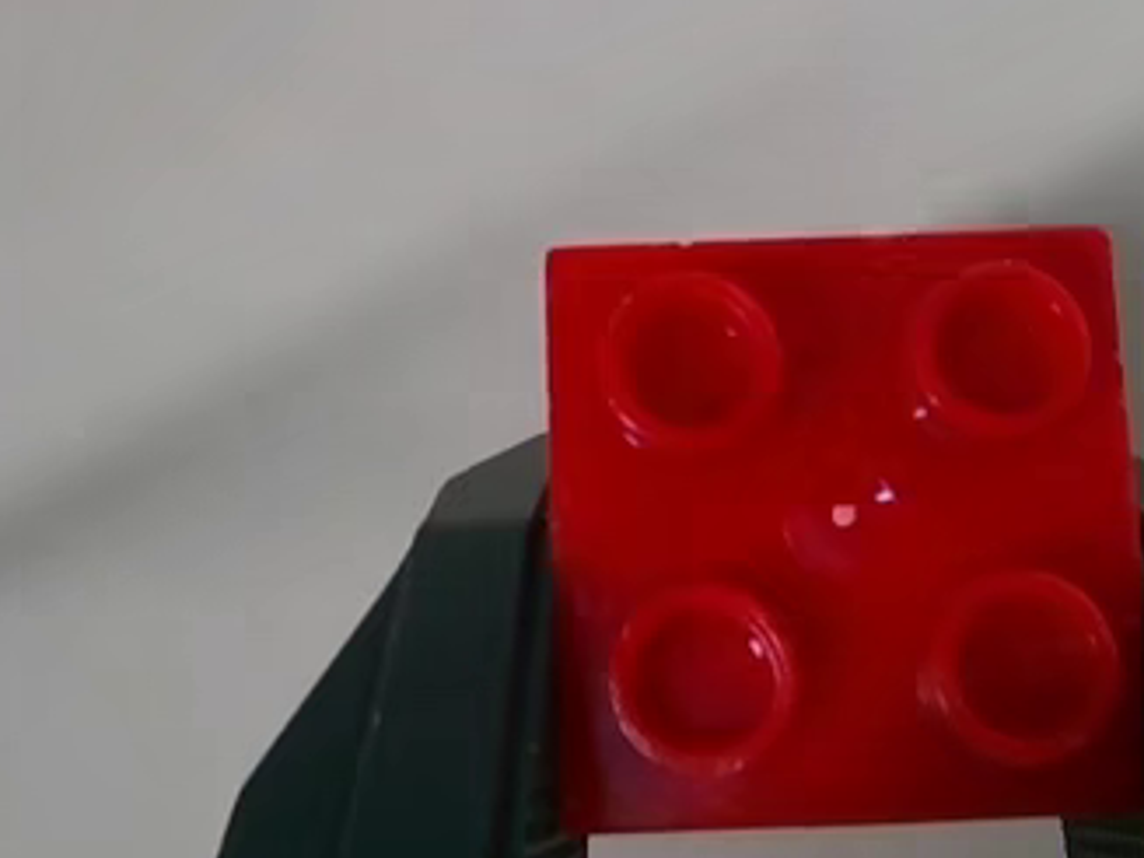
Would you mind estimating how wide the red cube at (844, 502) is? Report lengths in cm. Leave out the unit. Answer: 3.1
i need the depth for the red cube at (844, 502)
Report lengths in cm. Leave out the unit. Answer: 7.2
